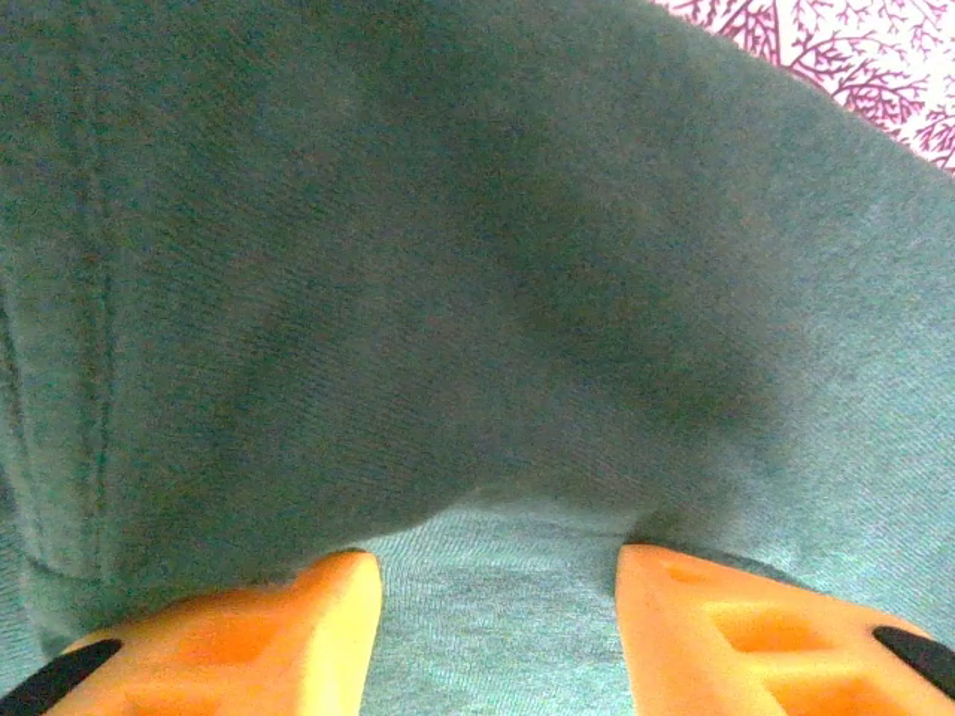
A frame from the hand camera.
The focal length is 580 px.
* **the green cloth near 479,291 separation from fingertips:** 4.7 cm
